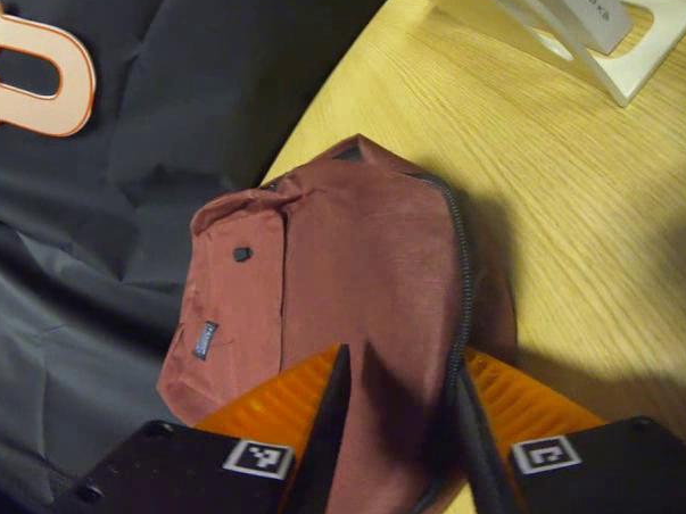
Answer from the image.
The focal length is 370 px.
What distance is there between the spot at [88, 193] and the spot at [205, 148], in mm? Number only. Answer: 336
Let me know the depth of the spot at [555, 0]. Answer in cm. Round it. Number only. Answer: 11
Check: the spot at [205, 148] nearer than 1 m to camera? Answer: Yes
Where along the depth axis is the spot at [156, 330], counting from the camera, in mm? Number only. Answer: 719
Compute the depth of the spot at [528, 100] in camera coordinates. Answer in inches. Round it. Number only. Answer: 7
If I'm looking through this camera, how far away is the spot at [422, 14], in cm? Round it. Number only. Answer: 34
